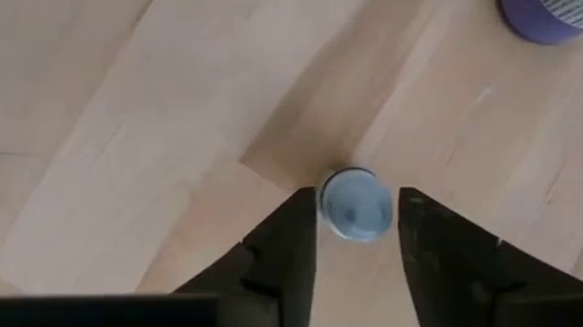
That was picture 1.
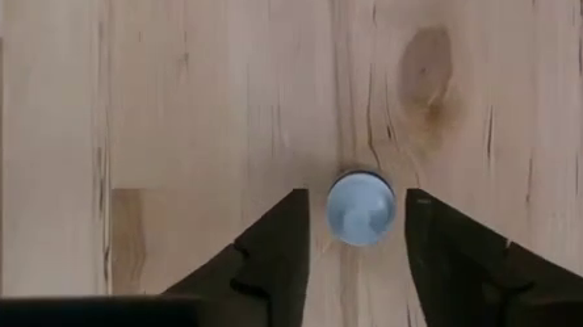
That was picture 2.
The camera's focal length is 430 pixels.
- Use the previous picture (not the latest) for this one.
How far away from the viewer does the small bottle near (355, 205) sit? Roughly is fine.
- Estimated at 11 cm.
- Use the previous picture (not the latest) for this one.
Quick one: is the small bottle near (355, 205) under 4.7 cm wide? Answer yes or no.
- yes
